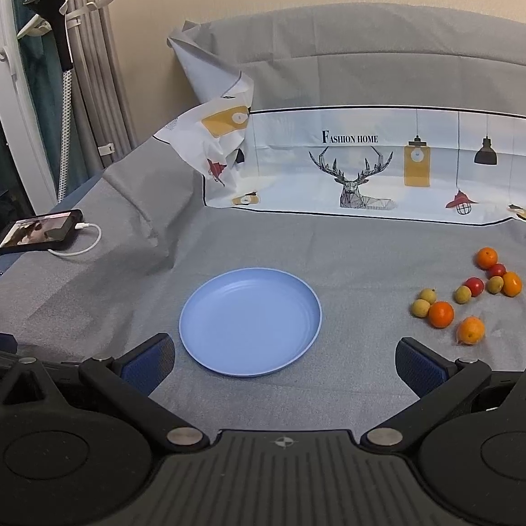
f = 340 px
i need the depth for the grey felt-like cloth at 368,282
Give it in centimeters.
52.6
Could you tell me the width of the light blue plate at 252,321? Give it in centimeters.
19.6
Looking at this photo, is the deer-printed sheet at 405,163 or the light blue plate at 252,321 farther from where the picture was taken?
deer-printed sheet
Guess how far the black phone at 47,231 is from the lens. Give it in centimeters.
39.7
